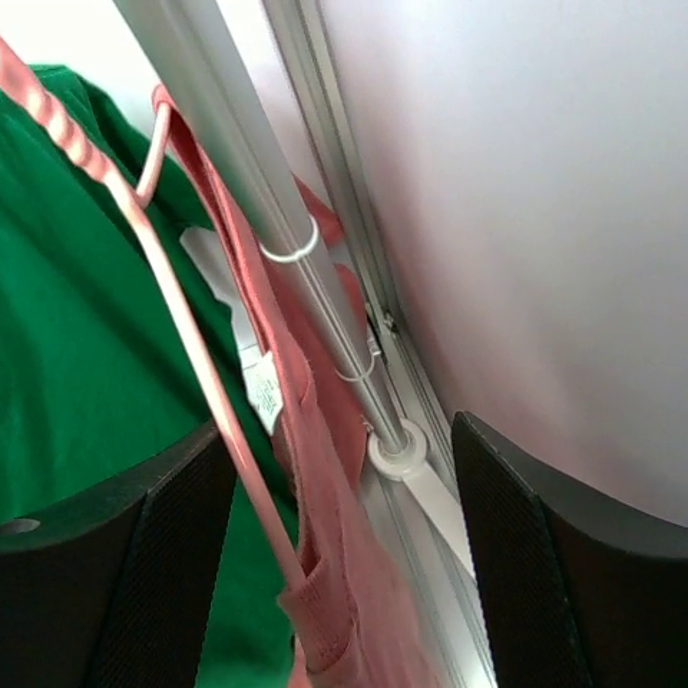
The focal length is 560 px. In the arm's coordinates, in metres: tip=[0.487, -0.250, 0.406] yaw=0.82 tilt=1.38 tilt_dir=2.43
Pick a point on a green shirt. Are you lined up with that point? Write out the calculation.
Green shirt: pixel (15, 330)
Going straight down, the gripper lands at: (443, 576)
Gap right in the picture ≈ -0.108 m
Gap up in the picture ≈ 0.034 m
Picture right, in the arm's axes = (cos(yaw), sin(yaw)) = (cos(0.82), sin(0.82)) = (0.682, 0.731)
Picture up, in the arm's axes = (-sin(yaw), cos(yaw)) = (-0.731, 0.682)
Move = gap right × picture right + gap up × picture up = -0.108 × (0.682, 0.731) + 0.034 × (-0.731, 0.682) = (-0.099, -0.056) m
Goal = tip + move = (0.487, -0.250) + (-0.099, -0.056) = (0.388, -0.306) m
Length of the move = √((-0.099)² + (-0.056)²) = 0.114 m
Lined up (within 0.02 m)? 0.114 ≥ 0.02, so no
